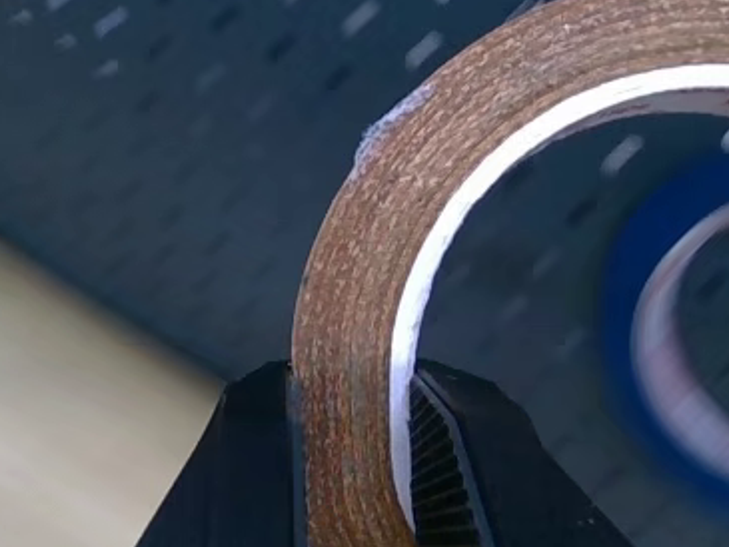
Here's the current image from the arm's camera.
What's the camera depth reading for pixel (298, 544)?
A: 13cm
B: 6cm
B: 6cm
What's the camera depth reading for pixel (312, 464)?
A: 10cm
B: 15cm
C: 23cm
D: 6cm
A: 10cm
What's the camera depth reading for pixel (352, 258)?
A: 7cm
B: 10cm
B: 10cm
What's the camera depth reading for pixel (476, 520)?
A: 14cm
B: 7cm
B: 7cm
